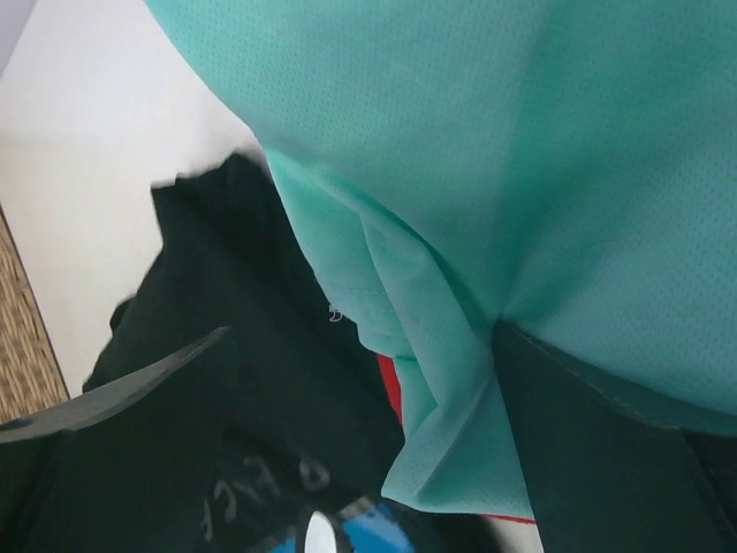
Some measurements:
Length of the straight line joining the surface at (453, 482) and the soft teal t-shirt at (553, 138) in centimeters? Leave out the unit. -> 9.4
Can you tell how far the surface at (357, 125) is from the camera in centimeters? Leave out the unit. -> 10.2
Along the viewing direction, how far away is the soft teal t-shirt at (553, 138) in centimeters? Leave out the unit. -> 10.2
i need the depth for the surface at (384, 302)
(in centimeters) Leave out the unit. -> 12.5
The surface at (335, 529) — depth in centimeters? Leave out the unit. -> 22.6
